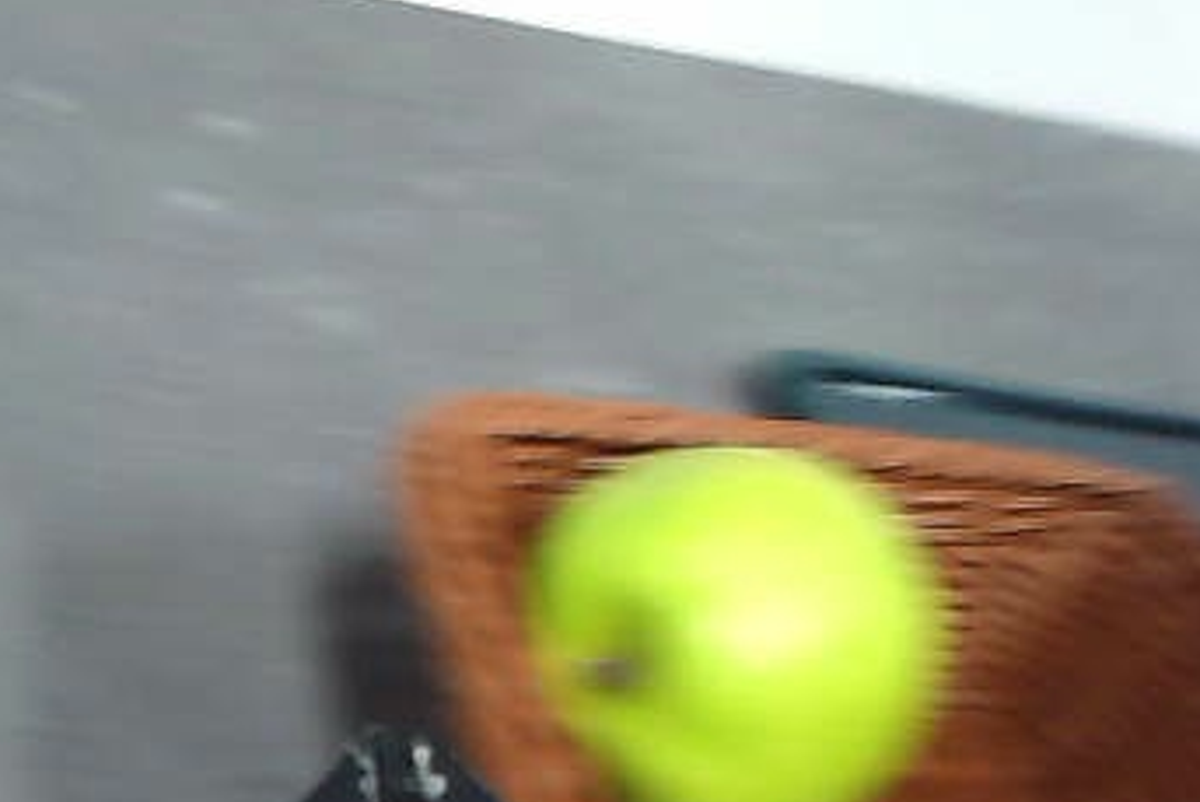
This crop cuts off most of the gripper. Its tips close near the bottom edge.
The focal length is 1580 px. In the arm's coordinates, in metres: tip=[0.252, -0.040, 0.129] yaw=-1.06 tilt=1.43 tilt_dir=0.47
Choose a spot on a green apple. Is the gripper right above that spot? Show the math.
Green apple: pixel (736, 604)
Going straight down, the gripper lands: below the picture
Gap right in the picture ≈ 0.067 m
Gap up in the picture ≈ 0.110 m
Picture right, in the arm's axes = (cos(yaw), sin(yaw)) = (cos(-1.06), sin(-1.06)) = (0.489, -0.872)
Picture up, in the arm's axes = (-sin(yaw), cos(yaw)) = (0.872, 0.489)
Move = gap right × picture right + gap up × picture up = 0.067 × (0.489, -0.872) + 0.110 × (0.872, 0.489) = (0.129, -0.005) m
New position = tip + move = (0.252, -0.040) + (0.129, -0.005) = (0.381, -0.045) m
Length of the move = √(0.129² + (-0.005)²) = 0.129 m
Lined up (within 0.02 m)? 0.129 ≥ 0.02, so no
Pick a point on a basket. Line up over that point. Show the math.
Basket: pixel (1163, 758)
Going straight down, the gripper lands: below the picture
Gap right in the picture ≈ 0.188 m
Gap up in the picture ≈ 0.157 m
Picture right, in the arm's axes = (cos(yaw), sin(yaw)) = (cos(-1.06), sin(-1.06)) = (0.489, -0.872)
Picture up, in the arm's axes = (-sin(yaw), cos(yaw)) = (0.872, 0.489)
Move = gap right × picture right + gap up × picture up = 0.188 × (0.489, -0.872) + 0.157 × (0.872, 0.489) = (0.229, -0.087) m
New position = tip + move = (0.252, -0.040) + (0.229, -0.087) = (0.481, -0.127) m
Length of the move = √(0.229² + (-0.087)²) = 0.245 m
Lined up to begin with (within 0.02 m)? 0.245 ≥ 0.02, so no
